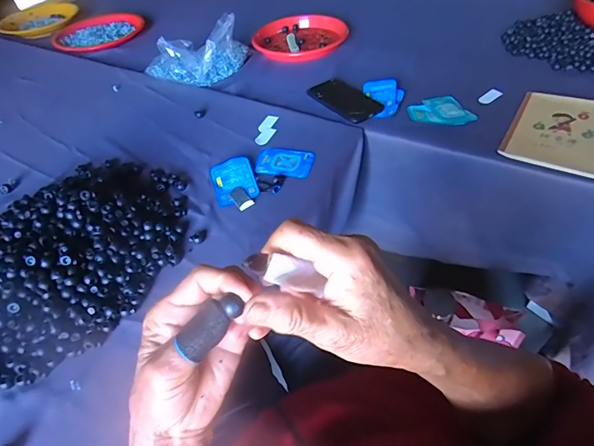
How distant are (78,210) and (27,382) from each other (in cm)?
21.4

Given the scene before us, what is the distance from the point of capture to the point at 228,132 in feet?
2.386

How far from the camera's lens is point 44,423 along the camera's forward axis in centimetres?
40.2

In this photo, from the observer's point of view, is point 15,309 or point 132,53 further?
point 132,53

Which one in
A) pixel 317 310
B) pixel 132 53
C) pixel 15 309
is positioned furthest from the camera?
pixel 132 53

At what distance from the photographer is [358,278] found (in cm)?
21.9

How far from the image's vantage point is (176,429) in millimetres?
255

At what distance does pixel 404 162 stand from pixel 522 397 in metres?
0.488

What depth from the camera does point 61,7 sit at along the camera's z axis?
50.83 inches

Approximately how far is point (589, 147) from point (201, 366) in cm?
65.1

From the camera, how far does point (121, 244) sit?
52.0cm

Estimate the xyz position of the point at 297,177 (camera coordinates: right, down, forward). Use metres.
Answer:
(0.000, -0.071, 0.617)

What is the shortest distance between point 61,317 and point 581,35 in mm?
1062

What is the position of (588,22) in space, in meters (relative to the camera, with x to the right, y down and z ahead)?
(0.621, -0.427, 0.829)

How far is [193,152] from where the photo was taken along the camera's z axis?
27.29 inches

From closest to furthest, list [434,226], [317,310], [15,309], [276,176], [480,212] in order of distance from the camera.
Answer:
[317,310]
[15,309]
[276,176]
[480,212]
[434,226]

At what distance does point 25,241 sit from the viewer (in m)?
0.485

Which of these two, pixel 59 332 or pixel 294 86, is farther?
pixel 294 86

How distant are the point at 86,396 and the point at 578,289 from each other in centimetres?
84.1

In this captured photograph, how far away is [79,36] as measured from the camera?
1.136 meters

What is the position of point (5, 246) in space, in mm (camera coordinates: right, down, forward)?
(-354, 28, 473)

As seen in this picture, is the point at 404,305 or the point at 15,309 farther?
the point at 15,309

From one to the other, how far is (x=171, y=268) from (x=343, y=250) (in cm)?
35.5
